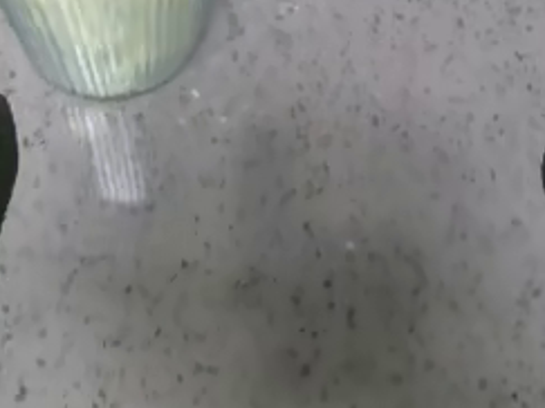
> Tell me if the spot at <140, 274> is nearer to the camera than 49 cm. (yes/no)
yes
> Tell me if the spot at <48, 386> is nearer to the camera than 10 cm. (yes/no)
no
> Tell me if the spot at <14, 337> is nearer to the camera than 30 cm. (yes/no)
yes
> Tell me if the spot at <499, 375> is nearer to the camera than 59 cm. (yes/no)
yes
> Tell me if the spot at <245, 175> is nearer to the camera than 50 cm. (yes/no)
yes
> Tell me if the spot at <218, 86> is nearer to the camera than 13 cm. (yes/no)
no
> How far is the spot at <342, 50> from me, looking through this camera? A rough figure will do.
roughly 29 cm
